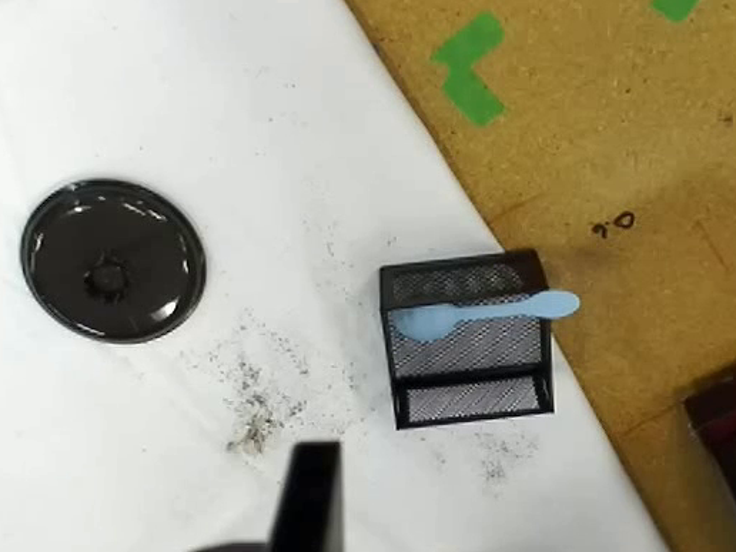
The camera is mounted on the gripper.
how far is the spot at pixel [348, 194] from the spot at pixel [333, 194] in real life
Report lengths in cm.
1.1cm.
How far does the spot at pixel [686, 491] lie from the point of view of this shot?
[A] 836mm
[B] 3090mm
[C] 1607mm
A
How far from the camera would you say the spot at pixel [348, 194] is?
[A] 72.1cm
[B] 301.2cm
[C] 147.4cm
A
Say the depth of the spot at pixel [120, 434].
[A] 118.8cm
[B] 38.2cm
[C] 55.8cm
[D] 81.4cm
D
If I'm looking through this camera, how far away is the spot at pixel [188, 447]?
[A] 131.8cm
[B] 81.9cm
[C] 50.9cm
B
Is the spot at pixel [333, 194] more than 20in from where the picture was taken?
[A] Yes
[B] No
A
